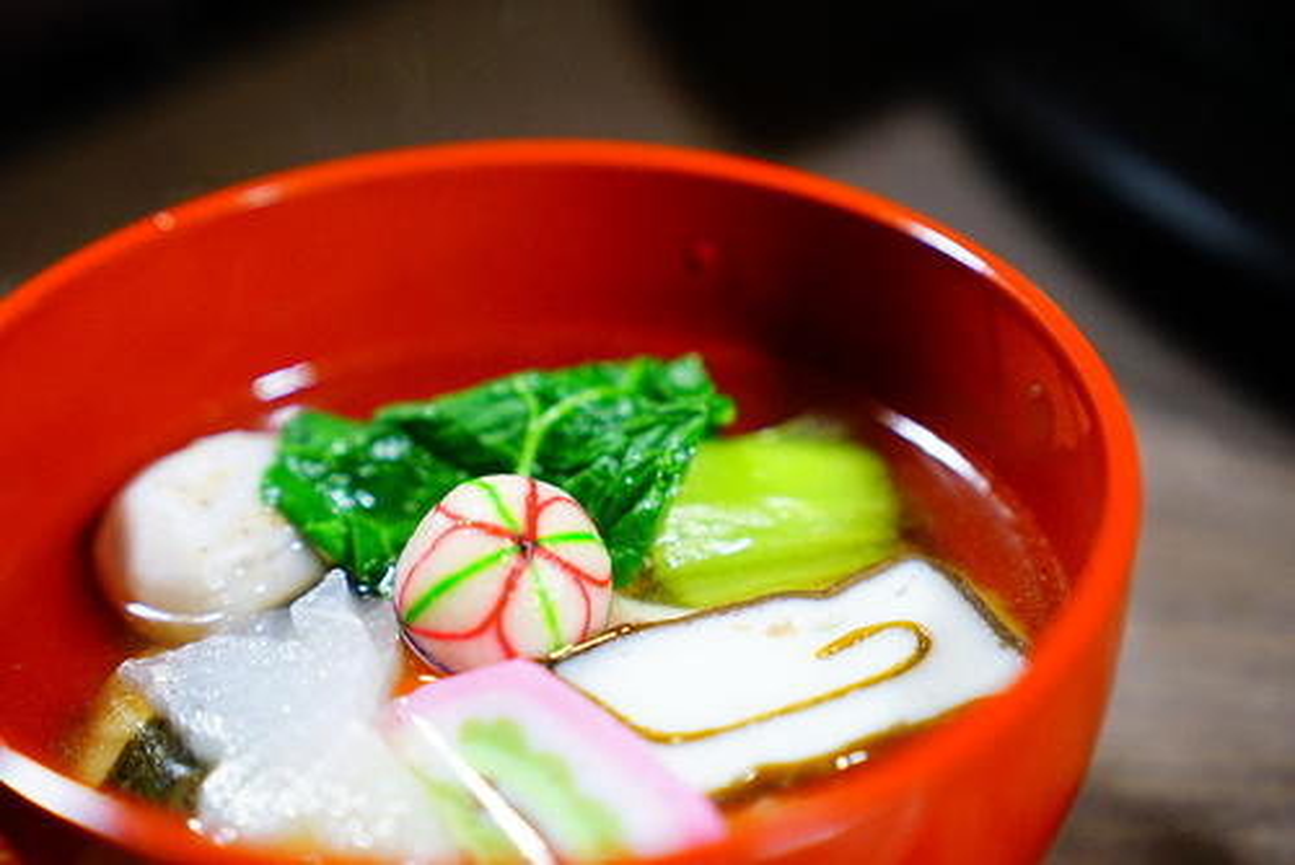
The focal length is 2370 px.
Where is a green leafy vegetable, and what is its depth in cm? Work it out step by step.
Location: (495, 436)
Edges: (268, 498), (729, 415)
Size in the image = sqrt((729 - 268)^2 + (498 - 415)^2) = 468 px
Real size ≈ 5.2 cm
Distance from the camera = focal length * real size / size in the image = 2370 * 5.2 / 468 = 26.3 cm
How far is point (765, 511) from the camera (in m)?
0.258
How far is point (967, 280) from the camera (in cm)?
25.2
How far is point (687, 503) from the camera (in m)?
0.259
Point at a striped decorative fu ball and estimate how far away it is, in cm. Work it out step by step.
Location: (501, 573)
Edges: (397, 609), (602, 542)
Size in the image = sqrt((602 - 397)^2 + (609 - 542)^2) = 216 px
Real size ≈ 2.1 cm
Distance from the camera = focal length * real size / size in the image = 2370 * 2.1 / 216 = 23.0 cm
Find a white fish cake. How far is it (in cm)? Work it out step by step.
Location: (799, 674)
Edges: (581, 690), (1011, 638)
Size in the image = sqrt((1011 - 581)^2 + (690 - 638)^2) = 433 px
Real size ≈ 4.1 cm
Distance from the camera = focal length * real size / size in the image = 2370 * 4.1 / 433 = 22.4 cm
